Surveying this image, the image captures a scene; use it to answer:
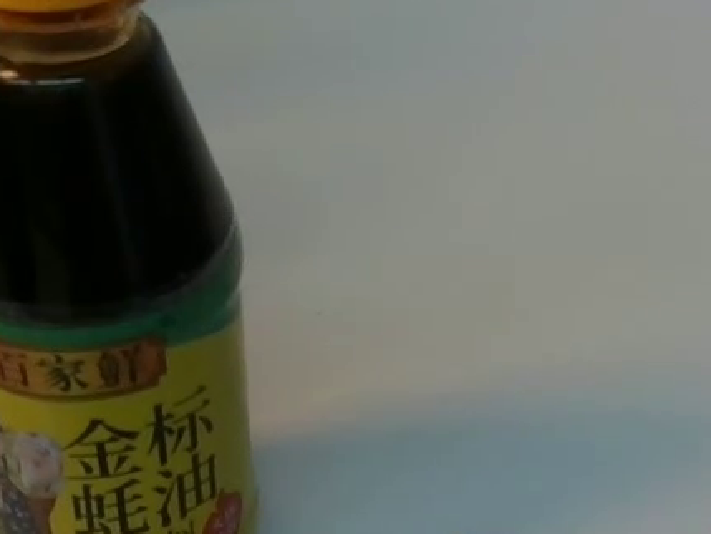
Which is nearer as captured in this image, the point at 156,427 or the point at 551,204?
the point at 156,427

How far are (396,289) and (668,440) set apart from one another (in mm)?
94

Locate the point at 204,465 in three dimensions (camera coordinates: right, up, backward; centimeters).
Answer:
(-3.0, -4.0, -30.4)

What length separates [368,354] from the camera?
0.408m

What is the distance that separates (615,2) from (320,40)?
0.118 metres

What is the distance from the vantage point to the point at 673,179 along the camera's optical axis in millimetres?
480

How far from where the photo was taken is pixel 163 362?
0.924ft

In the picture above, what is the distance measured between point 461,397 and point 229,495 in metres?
0.093

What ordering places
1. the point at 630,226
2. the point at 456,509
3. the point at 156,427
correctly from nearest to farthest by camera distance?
the point at 156,427
the point at 456,509
the point at 630,226

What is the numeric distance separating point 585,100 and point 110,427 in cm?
28.2

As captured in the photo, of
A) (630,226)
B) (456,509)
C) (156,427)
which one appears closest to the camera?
(156,427)

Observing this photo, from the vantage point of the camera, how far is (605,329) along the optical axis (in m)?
0.415

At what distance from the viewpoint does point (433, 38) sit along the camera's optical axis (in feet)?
1.836

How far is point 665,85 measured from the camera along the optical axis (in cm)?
53.0

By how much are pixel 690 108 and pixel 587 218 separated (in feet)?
0.263

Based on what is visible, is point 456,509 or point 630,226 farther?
point 630,226

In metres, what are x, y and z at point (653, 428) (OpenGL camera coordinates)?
(0.076, -0.041, -0.382)

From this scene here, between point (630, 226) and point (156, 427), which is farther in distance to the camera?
point (630, 226)

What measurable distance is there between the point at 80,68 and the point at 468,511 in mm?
156

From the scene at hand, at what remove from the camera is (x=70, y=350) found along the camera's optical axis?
0.896ft

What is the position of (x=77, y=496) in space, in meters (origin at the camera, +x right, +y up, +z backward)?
(-0.054, -0.045, -0.296)

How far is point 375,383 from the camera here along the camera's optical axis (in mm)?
397

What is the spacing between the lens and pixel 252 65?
544 millimetres
